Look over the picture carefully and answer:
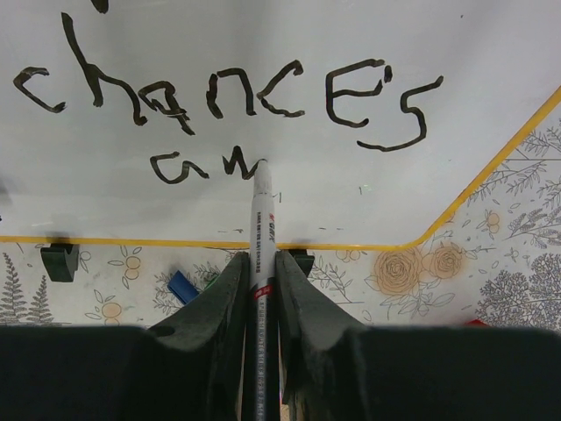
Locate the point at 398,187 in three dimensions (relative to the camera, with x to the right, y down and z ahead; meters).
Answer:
(0.064, -0.013, 0.211)

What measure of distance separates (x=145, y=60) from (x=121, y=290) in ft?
0.569

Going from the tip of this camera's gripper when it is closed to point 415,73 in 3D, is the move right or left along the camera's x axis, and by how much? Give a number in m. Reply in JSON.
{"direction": "right", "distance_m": 0.060}

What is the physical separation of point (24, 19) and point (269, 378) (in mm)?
137

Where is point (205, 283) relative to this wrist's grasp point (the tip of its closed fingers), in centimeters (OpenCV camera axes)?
(-4.7, 3.2, 11.8)

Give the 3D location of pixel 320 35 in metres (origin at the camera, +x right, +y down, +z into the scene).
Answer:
(0.014, -0.062, 0.136)

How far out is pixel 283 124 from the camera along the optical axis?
16.8 centimetres

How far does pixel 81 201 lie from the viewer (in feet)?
0.651

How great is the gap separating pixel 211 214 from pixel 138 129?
71 millimetres

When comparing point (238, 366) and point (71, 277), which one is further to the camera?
point (71, 277)

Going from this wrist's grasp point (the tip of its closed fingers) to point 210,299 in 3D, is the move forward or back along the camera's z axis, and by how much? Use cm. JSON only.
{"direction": "back", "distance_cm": 5.4}

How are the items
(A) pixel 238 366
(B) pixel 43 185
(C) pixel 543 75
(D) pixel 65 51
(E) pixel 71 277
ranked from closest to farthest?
(A) pixel 238 366
(D) pixel 65 51
(C) pixel 543 75
(B) pixel 43 185
(E) pixel 71 277

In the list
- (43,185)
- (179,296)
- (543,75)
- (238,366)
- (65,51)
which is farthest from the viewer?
(179,296)

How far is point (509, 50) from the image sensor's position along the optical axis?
5.81 inches

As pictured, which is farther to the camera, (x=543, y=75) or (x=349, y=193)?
(x=349, y=193)

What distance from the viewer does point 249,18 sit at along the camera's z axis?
0.422 feet

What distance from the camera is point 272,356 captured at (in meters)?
0.104

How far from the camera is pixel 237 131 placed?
169 mm

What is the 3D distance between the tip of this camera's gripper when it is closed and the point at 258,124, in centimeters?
6.0

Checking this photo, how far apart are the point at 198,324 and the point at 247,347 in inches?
1.29

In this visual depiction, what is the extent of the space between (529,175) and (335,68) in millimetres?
244

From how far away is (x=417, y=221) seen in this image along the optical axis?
24.1 cm

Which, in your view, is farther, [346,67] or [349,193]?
[349,193]

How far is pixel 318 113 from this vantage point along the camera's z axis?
165 millimetres

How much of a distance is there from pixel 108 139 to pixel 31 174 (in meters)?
0.048

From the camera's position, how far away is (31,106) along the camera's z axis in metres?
0.148

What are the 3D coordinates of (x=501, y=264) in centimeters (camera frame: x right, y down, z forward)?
(18.0, 4.4, 31.4)
